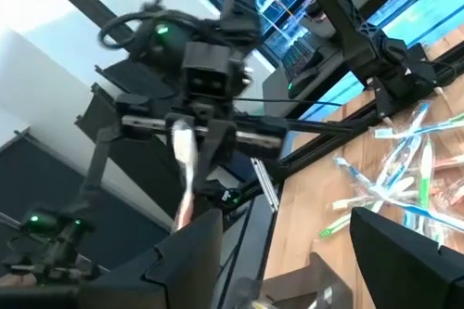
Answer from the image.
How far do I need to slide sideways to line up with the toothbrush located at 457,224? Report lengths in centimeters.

22.2 right

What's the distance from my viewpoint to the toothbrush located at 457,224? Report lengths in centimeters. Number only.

35.5

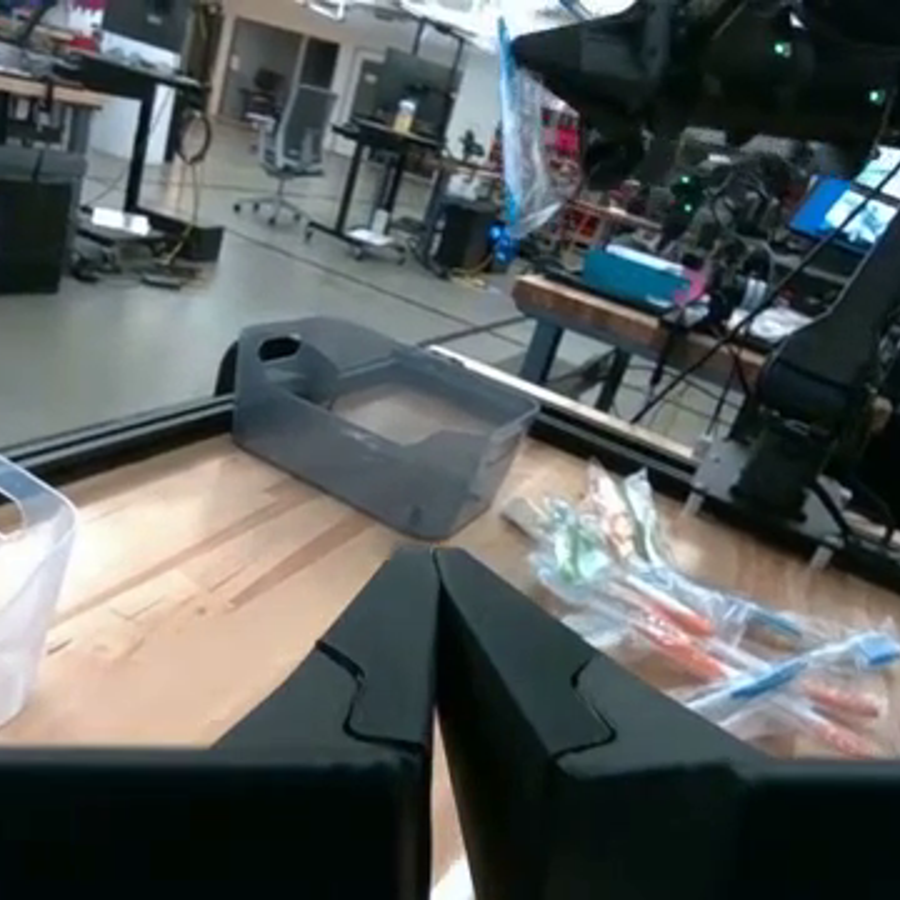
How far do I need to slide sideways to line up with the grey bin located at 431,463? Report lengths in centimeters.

3.6 right

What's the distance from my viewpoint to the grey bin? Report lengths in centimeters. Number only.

51.1

